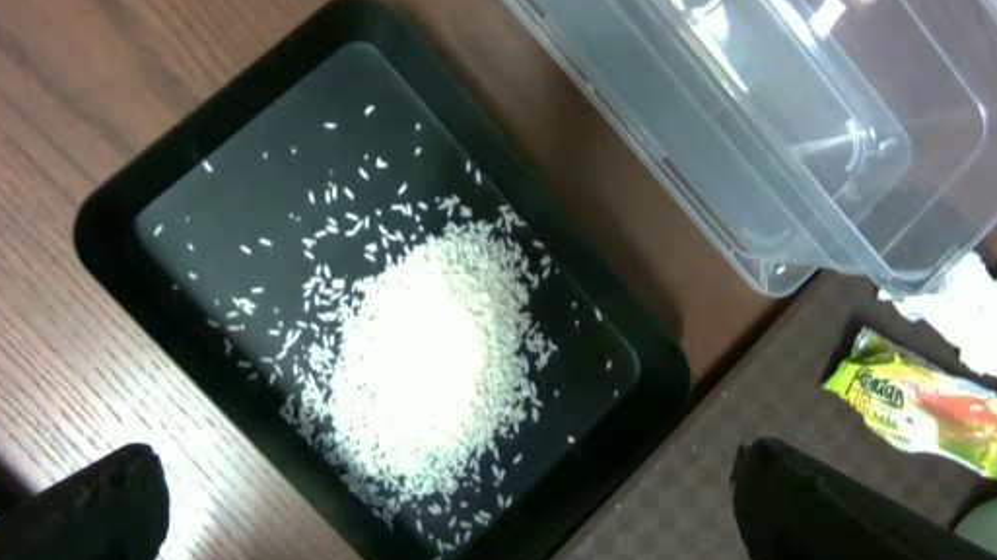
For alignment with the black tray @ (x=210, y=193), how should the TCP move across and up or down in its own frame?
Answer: 12.2 centimetres left / 4.4 centimetres down
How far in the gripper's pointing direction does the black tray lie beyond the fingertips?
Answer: 23.5 centimetres
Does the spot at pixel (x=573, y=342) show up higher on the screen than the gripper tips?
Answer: yes
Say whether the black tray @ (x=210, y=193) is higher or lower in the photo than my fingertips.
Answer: higher
